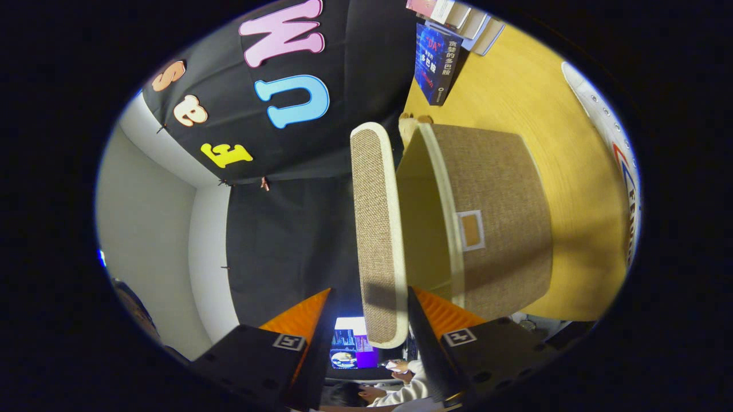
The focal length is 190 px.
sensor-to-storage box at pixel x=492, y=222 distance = 15.6 centimetres
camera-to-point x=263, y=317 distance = 88.3 centimetres
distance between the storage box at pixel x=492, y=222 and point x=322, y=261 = 101.8 centimetres
